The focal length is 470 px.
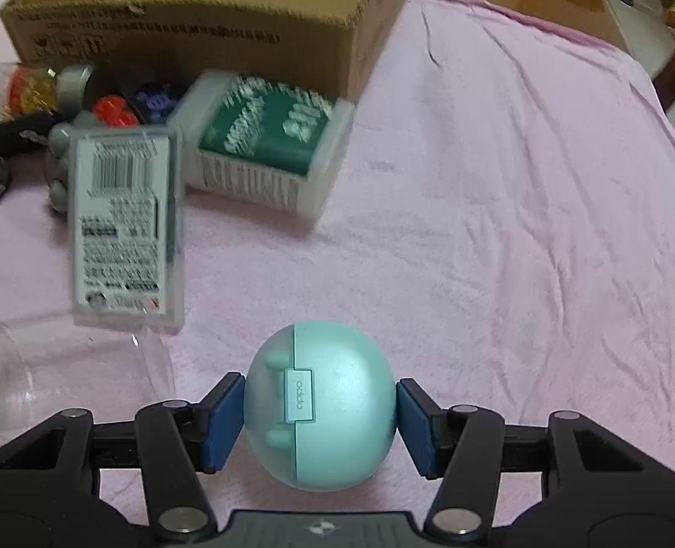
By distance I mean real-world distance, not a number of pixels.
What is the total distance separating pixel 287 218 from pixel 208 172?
4.6cm

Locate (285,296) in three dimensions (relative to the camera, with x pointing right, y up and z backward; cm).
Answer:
(-2.4, -1.0, -20.9)

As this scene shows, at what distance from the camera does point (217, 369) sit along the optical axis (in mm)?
190

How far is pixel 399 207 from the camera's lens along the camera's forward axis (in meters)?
0.24

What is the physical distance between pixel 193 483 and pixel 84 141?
16.5 cm

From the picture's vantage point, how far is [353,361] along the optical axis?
13.9 centimetres

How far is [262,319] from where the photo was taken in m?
0.20

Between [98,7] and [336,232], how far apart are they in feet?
0.62

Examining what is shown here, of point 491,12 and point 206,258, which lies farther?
point 491,12

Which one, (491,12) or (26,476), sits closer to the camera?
(26,476)

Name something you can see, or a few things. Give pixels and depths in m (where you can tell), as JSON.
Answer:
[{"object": "round teal earbud case", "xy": [322, 406], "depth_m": 0.130}, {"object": "clear jar", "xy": [45, 375]}, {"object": "green medical tub", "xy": [269, 145], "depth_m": 0.201}]

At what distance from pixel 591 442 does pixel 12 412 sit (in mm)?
219

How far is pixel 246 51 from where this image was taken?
0.712 feet

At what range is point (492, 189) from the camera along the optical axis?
248mm

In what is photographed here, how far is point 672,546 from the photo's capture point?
4.5cm

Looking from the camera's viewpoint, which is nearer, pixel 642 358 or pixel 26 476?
pixel 26 476

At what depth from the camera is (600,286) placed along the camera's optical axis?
220 mm

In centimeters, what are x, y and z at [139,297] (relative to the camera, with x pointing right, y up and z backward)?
(-8.6, -1.0, -18.8)
